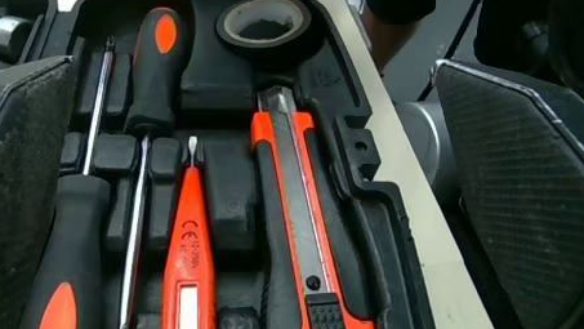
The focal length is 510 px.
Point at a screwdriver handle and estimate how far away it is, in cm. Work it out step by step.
Pixel: (161, 41)
Edge pixels: (132, 69), (179, 77)
Size in the image = √((179 - 132)² + (77 - 69)²) = 48 px
True size ≈ 2.4 cm
Depth = focal length × true size / size in the image = 510 × 2.4 / 48 = 25.5 cm
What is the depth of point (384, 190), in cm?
19.9
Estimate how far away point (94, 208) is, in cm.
19.2
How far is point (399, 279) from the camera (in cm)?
17.7
